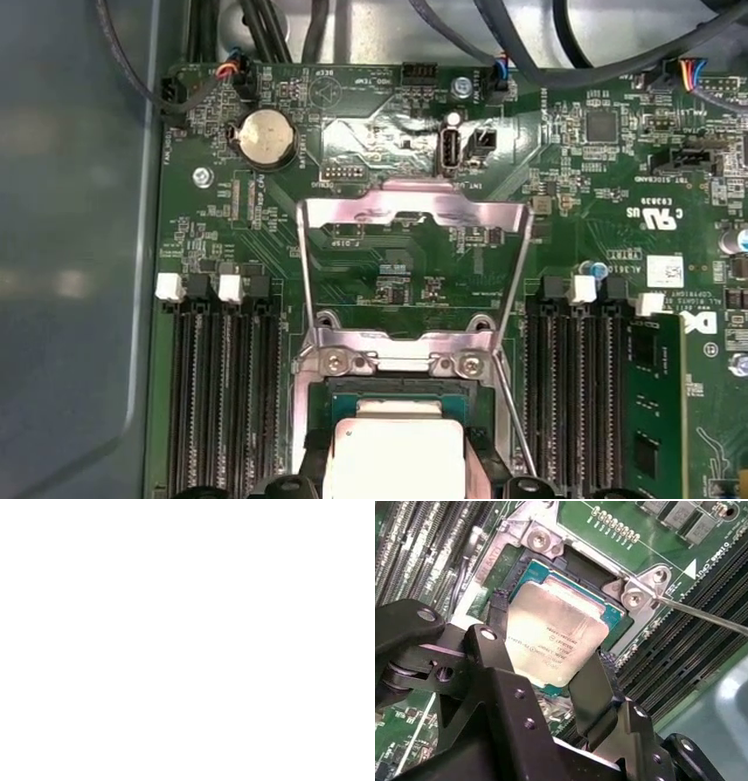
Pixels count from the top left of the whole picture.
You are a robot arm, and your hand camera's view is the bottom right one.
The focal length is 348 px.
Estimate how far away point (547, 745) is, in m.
0.07
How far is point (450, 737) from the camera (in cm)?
9.7
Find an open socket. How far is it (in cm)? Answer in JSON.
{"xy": [534, 540], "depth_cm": 13.0}
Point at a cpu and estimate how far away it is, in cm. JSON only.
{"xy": [557, 624], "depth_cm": 14.3}
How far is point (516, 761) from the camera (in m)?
0.07
